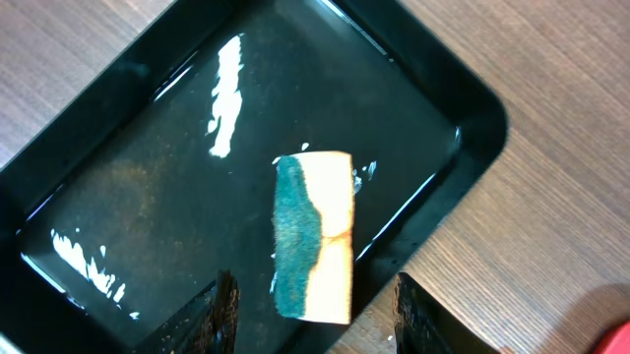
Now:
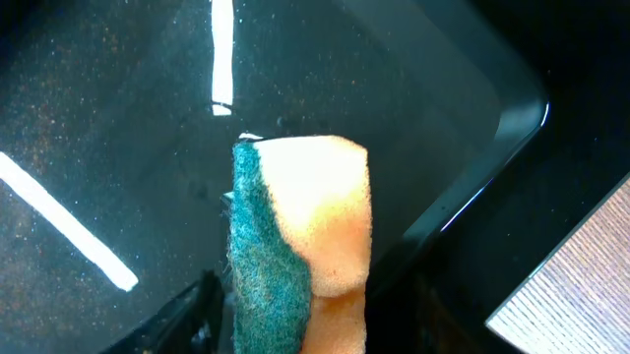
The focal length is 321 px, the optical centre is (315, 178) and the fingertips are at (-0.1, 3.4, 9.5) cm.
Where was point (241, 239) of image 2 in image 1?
[283, 206]
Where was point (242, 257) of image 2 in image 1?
[283, 217]
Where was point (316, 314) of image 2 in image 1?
[324, 245]
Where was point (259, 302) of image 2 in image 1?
[292, 242]
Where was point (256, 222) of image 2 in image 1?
[293, 193]
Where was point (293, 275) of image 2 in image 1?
[313, 222]
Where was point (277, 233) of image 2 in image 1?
[306, 196]
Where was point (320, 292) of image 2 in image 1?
[326, 233]
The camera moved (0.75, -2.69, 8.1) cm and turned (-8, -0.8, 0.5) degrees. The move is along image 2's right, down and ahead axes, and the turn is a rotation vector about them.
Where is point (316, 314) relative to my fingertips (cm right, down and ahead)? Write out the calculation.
In image 1: (324, 245)
Lens distortion: small
With the camera's turn undone = (324, 245) rotated by (8, 0.8, -0.5) degrees = (329, 199)
Parallax in y = 199 - 314 = -115 px
Pixels from centre = 199 - 178 = 21 px
Depth = (focal length · move down - pixels from centre · move ahead) / parallax = (321 · (-2.69) - 21 · 8.1) / (-115) = (-863.49 - 170.1) / (-115) = -1033.59 / (-115) = 9.0 cm
Right of the camera = (x - centre x) · depth / focal length = (316 - 315) · 9.0 / 321 = 0.0 cm
Down from the camera = (y - centre y) · depth / focal length = (314 - 178) · 9.0 / 321 = 3.8 cm
Offset = (right, down, depth) - fingertips = (0.0, 3.8, 9.0) - (-0.1, 3.4, 9.5) = (0.1, 0.4, -0.5) cm
Between the fingers? yes
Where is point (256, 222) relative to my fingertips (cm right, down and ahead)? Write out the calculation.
In image 1: (293, 193)
Lens distortion: small
With the camera's turn undone = (293, 193) rotated by (8, 0.8, -0.5) degrees = (297, 148)
Parallax in y = 148 - 222 = -74 px
Pixels from centre = 148 - 178 = -30 px
Depth = (focal length · move down - pixels from centre · move ahead) / parallax = (321 · (-2.69) - (-30) · 8.1) / (-74) = (-863.49 - (-243)) / (-74) = -620.49 / (-74) = 8.4 cm
Right of the camera = (x - centre x) · depth / focal length = (256 - 315) · 8.4 / 321 = -1.5 cm
Down from the camera = (y - centre y) · depth / focal length = (222 - 178) · 8.4 / 321 = 1.2 cm
Offset = (right, down, depth) - fingertips = (-1.5, 1.2, 8.4) - (-0.1, 3.4, 9.5) = (-1.4, -2.2, -1.1) cm
Between the fingers? no
